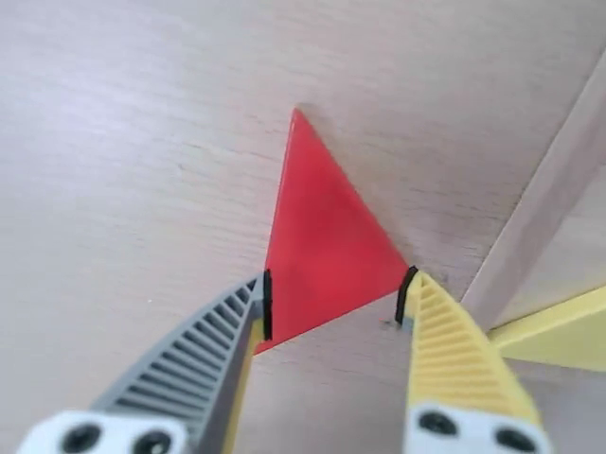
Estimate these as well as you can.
Compute the norm of the vector from the spot at 209,289 to the red triangle at 322,237. Measure in cm. Round it. ~5 cm
what depth is the red triangle at 322,237 at
Measure in cm. Round it. ~14 cm
The spot at 225,33 — depth (cm)? Round it. ~11 cm
More than 7.9 cm between the camera and the spot at 458,130? Return a boolean. True
What's the depth of the spot at 359,357 in this frame (cm)? Round it. ~18 cm
Tell me which of the spot at 428,323 and the spot at 186,438 is more distant from the lens. The spot at 428,323
Report the point-to-point distance between the spot at 186,438 and the spot at 291,435. Measure in cm. Round it. ~16 cm
